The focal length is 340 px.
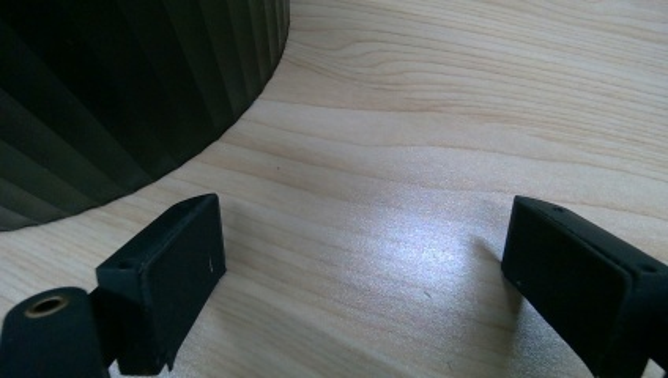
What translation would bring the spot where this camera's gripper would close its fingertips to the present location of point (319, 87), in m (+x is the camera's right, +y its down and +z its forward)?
(-0.014, -0.046, 0.020)

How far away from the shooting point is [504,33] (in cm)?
14.9

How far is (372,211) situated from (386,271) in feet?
0.063

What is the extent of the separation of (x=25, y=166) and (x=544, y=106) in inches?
6.45

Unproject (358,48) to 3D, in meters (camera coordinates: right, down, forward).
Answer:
(0.010, -0.059, 0.143)

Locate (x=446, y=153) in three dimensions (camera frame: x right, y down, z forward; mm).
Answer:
(39, -12, 119)

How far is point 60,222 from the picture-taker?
105mm

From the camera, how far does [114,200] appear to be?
0.108 m

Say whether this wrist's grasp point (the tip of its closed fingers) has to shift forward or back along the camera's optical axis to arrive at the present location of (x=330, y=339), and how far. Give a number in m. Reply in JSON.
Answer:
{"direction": "back", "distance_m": 0.022}

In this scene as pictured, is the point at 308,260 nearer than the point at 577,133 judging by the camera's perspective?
Yes

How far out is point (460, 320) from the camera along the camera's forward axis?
0.304ft

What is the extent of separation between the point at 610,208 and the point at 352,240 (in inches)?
3.33

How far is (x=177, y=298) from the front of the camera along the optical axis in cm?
6.6

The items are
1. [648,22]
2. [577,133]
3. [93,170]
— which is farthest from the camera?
[648,22]

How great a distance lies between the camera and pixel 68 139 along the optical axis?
3.21 inches

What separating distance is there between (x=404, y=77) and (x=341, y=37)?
3.4cm

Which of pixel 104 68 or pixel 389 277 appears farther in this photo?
pixel 389 277

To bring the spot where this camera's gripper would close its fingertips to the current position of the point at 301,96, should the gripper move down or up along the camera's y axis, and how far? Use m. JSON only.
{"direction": "up", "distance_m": 0.041}

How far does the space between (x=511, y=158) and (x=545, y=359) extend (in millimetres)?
63

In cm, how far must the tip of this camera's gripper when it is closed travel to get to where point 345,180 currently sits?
1.0

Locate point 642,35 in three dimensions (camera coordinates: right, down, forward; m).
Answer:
(0.136, -0.067, 0.150)

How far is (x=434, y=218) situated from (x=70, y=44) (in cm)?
10.0

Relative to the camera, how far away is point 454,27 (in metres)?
0.151

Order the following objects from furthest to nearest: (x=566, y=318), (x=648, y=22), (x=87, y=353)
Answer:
(x=648, y=22) → (x=566, y=318) → (x=87, y=353)

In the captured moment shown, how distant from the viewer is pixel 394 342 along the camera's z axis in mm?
90

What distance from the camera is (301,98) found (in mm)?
130
